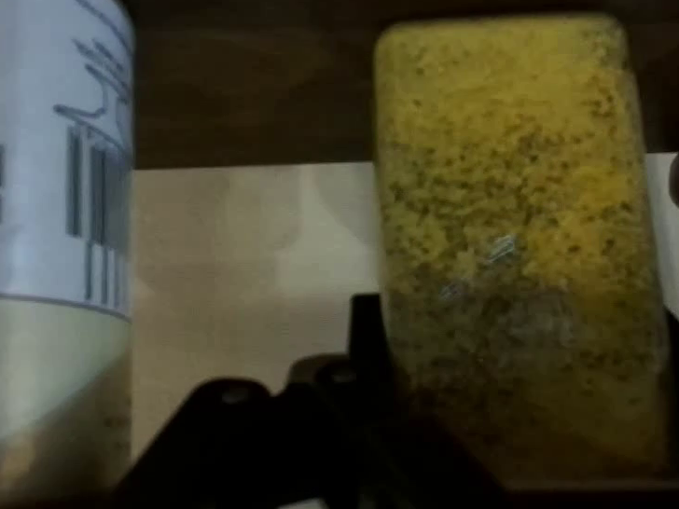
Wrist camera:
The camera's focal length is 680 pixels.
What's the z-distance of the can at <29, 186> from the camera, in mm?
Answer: Approx. 111 mm.
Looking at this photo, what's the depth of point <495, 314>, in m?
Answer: Approx. 0.130 m.
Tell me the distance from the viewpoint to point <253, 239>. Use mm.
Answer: Approx. 345 mm.
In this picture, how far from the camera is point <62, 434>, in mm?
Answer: Approx. 106 mm.
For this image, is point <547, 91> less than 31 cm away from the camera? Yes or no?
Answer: Yes.
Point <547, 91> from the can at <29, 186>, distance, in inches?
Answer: Approx. 3.8 in.
